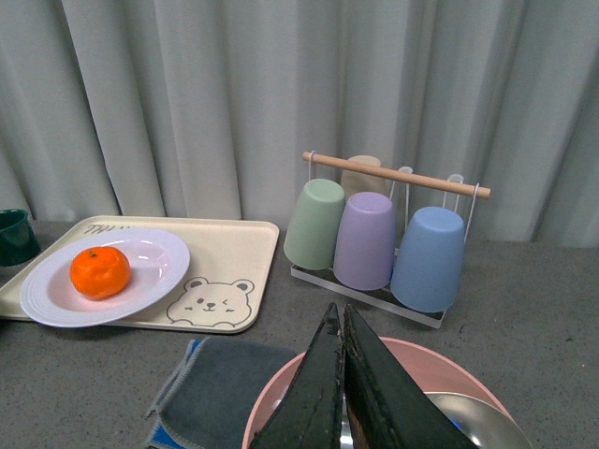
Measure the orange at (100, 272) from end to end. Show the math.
Real size ≈ 7.2 cm
Opposite edges: (88, 248), (111, 295)
Apparent size = √((111 − 88)² + (295 − 248)²) = 52 px
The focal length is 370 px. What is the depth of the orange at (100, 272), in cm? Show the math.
Depth = focal length × real size / apparent size = 370 × 7.2 / 52 = 51.2 cm
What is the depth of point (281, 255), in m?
0.631
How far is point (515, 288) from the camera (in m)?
0.554
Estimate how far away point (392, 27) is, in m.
0.513
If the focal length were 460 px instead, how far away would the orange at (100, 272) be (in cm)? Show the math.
Depth = focal length × real size / apparent size = 460 × 7.2 / 52 = 63.7 cm
